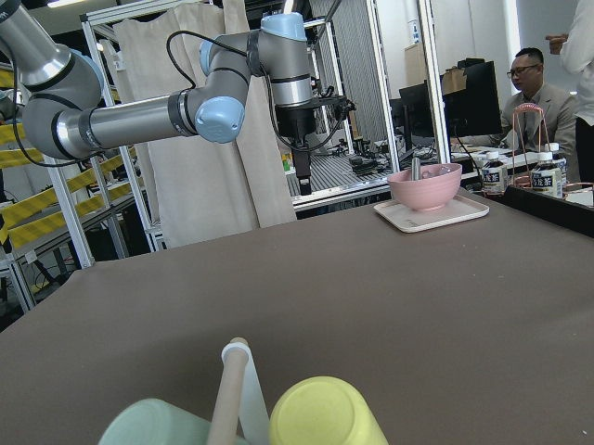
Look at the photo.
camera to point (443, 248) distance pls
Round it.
It's 86 cm away.
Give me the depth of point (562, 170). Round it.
Depth: 107 cm.
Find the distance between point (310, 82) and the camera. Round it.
That's 74 cm.
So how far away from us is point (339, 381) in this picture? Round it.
About 25 cm.
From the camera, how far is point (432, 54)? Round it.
It's roughly 127 cm from the lens.
